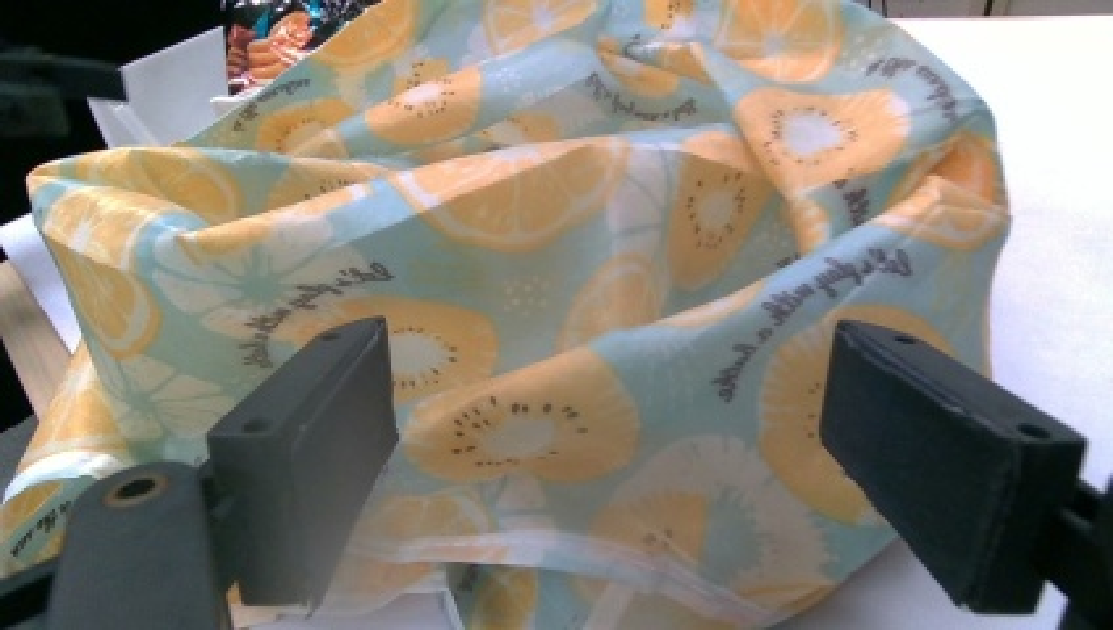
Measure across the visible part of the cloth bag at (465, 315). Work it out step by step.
Real size ≈ 22.8 cm
Edge pixels: (77, 315), (985, 315)
Size in the image = 985 − 77 = 908 px
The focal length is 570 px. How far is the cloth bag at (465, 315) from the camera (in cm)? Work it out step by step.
Distance = focal length × real size ÷ size in the image = 570 × 22.8 ÷ 908 = 14.3 cm
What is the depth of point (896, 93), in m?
0.153
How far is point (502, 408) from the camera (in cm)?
12.7
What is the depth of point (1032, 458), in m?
0.066
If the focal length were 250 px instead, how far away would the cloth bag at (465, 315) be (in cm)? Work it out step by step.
Distance = focal length × real size ÷ size in the image = 250 × 22.8 ÷ 908 = 6.3 cm
